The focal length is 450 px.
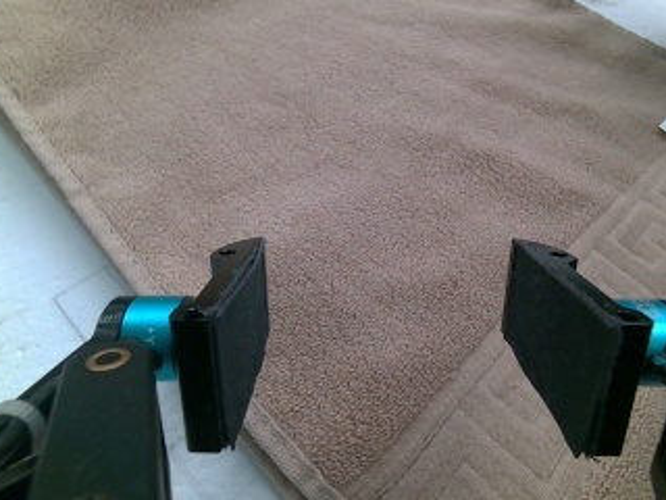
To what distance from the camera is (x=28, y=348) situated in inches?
5.88

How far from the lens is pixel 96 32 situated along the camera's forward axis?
0.789 ft

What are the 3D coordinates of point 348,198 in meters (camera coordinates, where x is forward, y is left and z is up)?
(0.202, -0.007, 0.023)

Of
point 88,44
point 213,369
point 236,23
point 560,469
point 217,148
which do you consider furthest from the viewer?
point 236,23

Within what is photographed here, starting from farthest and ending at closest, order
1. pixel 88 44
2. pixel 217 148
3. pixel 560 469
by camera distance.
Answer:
1. pixel 88 44
2. pixel 217 148
3. pixel 560 469

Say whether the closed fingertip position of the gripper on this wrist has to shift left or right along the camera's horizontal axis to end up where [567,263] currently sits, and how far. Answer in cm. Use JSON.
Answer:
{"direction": "right", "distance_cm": 3.4}

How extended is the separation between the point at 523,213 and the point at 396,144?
0.230ft

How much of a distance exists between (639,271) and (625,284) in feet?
0.04

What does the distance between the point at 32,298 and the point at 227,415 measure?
0.12m

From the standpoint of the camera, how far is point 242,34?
264mm

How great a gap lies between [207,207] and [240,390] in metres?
0.12

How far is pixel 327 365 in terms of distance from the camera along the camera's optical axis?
15.4cm

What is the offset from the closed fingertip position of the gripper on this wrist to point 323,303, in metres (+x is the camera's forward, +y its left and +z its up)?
(0.055, 0.016, -0.012)

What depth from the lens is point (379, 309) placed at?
16.9 centimetres

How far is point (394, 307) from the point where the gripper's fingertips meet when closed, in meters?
0.06

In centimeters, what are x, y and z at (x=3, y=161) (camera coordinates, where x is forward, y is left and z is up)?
(19.9, 14.3, 3.8)

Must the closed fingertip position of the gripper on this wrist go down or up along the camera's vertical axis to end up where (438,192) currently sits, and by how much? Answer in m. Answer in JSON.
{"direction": "up", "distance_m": 0.034}

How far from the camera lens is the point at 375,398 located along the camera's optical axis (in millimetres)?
149

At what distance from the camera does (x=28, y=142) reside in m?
0.20

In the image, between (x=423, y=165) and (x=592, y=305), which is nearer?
(x=592, y=305)

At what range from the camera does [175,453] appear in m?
0.13

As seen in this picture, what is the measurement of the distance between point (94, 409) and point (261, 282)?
43mm

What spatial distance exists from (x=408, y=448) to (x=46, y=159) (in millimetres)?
181

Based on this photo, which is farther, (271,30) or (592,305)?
(271,30)

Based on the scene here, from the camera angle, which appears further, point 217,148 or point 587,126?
point 587,126

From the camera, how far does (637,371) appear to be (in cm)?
6.7

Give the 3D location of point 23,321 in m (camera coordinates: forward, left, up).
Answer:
(0.155, 0.105, -0.024)
